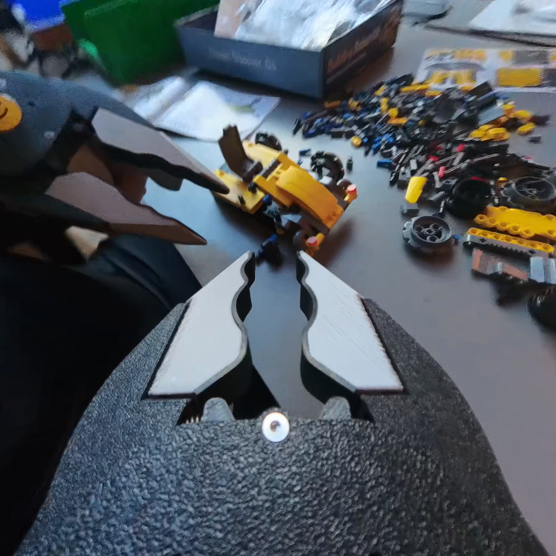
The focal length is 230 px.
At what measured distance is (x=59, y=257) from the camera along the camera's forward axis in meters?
0.227

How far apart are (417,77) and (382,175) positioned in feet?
0.747

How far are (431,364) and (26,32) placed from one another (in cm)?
93.7

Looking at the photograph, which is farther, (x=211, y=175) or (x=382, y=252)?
(x=382, y=252)

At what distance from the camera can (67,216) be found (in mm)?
151

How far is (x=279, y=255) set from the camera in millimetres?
220

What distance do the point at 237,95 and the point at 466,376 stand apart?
1.568 feet

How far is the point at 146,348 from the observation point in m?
0.074

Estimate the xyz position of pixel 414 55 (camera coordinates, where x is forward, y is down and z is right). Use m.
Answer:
(0.379, -0.361, 0.222)

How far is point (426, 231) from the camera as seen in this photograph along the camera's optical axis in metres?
0.199

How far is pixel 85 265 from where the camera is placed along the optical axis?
288 mm

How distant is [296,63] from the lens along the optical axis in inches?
12.64

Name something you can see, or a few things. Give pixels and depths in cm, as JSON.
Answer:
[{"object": "dark box", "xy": [285, 51], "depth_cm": 31.8}]

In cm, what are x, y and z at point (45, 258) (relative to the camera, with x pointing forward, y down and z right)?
(28.3, -2.4, -28.2)

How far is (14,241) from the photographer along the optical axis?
0.200 m

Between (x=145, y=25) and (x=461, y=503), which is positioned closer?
(x=461, y=503)

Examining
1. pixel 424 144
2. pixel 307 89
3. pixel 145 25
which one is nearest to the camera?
pixel 424 144

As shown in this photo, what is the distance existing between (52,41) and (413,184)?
835mm
